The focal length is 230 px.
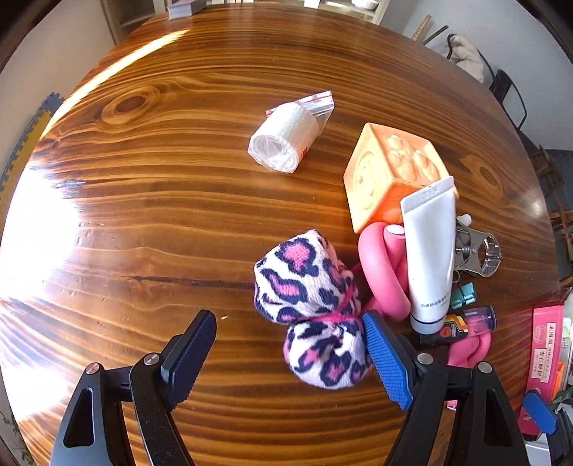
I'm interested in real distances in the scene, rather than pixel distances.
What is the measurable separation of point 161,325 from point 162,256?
0.150 ft

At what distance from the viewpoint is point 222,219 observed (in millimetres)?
149

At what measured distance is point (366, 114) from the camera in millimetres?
201

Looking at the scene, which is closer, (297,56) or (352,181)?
(352,181)

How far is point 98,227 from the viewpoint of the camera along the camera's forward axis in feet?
0.443

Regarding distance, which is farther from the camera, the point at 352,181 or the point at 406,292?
the point at 352,181

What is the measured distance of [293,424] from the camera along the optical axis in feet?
0.364

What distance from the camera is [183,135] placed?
0.549 ft

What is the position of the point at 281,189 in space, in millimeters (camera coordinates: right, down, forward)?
(-4, -31, 161)

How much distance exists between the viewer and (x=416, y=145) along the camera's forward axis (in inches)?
4.91

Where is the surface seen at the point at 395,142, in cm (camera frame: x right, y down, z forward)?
(6.6, -5.7, 12.1)

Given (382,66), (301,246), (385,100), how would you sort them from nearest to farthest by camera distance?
(301,246), (385,100), (382,66)

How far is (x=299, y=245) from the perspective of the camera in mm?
114

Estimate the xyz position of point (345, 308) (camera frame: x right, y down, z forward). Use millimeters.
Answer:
(30, 37, 107)

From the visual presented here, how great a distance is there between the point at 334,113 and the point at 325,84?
0.169ft

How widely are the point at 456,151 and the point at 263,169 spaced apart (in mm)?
237

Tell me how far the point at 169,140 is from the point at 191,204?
70 millimetres

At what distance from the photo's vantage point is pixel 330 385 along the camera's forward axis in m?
0.093

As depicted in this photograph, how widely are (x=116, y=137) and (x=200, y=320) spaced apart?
19.7 cm

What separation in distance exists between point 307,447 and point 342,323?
0.343 ft

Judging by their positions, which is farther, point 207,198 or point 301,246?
point 207,198

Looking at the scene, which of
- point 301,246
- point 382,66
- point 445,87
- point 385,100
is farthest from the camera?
point 445,87

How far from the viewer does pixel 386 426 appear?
0.114m
